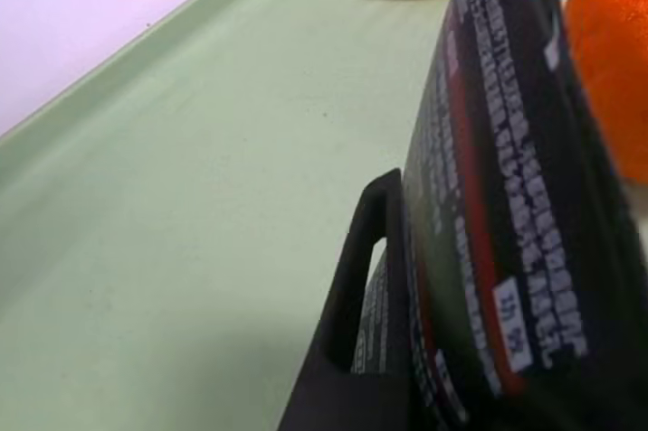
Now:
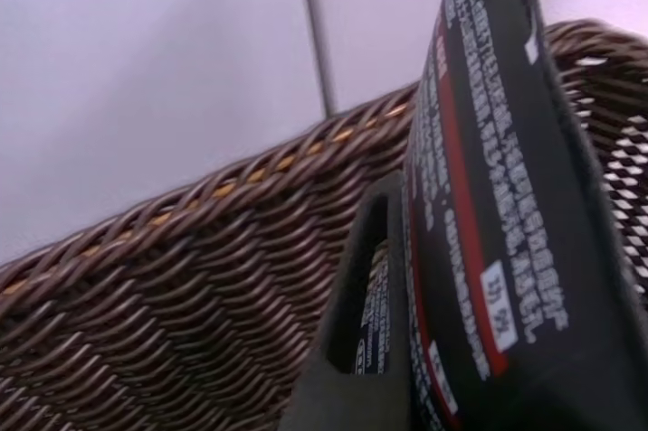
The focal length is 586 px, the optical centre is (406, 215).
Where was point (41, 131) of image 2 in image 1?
out of view
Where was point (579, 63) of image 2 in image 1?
out of view
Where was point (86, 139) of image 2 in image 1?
out of view
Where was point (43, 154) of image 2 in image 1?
out of view
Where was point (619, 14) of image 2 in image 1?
out of view
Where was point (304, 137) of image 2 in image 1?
out of view
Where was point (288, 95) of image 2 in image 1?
out of view
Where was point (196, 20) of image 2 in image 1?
out of view
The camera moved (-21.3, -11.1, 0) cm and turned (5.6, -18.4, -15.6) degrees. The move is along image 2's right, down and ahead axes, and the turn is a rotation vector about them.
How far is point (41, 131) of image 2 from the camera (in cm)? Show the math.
Match in image 1: out of view, so can't triangulate
Depth ≈ 14.4 cm
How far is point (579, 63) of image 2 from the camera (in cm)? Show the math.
Match in image 1: out of view, so can't triangulate
Depth ≈ 22.1 cm
